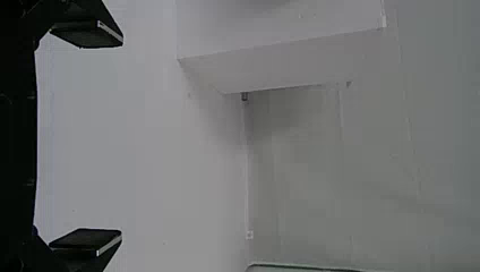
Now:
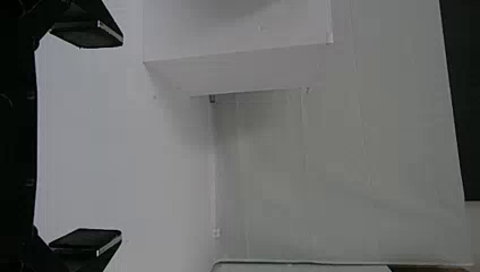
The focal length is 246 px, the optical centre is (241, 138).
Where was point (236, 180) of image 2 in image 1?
[269, 181]
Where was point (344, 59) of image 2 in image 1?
[388, 50]
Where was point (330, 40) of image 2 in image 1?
[382, 24]
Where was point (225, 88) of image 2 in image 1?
[260, 85]
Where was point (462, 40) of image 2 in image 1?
out of view
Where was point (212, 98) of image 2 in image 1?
[244, 95]
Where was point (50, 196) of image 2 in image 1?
[87, 198]
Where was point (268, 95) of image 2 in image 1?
[303, 92]
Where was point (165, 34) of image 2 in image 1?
[199, 29]
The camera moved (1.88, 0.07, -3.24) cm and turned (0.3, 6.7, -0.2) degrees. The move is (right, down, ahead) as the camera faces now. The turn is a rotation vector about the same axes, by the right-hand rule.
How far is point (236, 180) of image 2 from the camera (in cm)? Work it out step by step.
Match in image 1: (269, 181)
Lens distortion: small
With the camera's turn undone = (269, 181) rotated by (-0.3, -6.7, 0.2) degrees = (240, 182)
Parallax in x = 240 - 236 = 4 px, too small to triangulate
Depth ≈ 101.2 cm
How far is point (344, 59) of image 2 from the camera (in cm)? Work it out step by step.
Match in image 1: (388, 50)
Lens distortion: small
With the camera's turn undone = (388, 50) rotated by (-0.3, -6.7, 0.2) degrees = (351, 57)
Parallax in x = 351 - 344 = 7 px, too small to triangulate
Depth ≈ 101.0 cm
